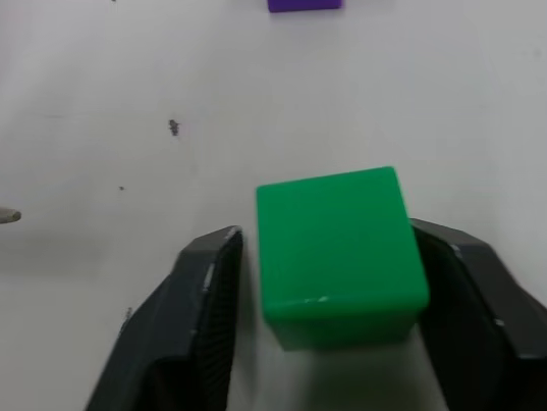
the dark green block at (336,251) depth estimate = 7.3 centimeters
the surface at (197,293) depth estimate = 6.8 centimeters
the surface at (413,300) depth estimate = 6.8 centimeters
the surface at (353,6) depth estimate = 14.7 centimeters
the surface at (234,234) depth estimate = 9.3 centimeters
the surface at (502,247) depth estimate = 9.5 centimeters
